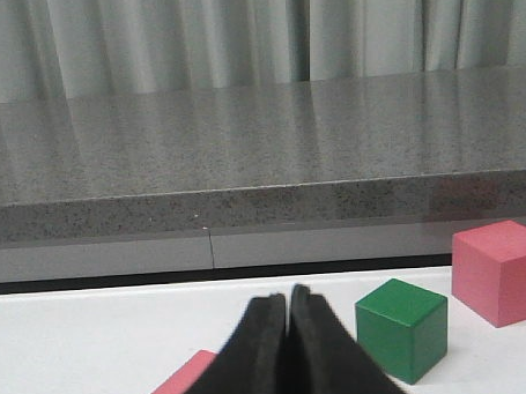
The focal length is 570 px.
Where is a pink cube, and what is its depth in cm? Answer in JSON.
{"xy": [508, 264], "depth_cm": 43.9}
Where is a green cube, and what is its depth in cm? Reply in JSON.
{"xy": [402, 318], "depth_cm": 39.5}
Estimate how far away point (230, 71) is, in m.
1.145
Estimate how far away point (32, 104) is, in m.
1.122
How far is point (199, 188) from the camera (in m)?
0.543
